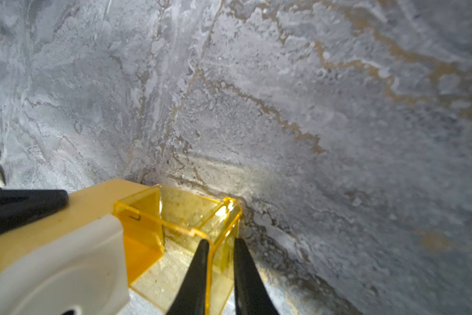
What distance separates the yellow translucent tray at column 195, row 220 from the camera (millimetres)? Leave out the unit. 99
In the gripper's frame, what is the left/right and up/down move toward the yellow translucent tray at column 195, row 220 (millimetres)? left 15; up 10
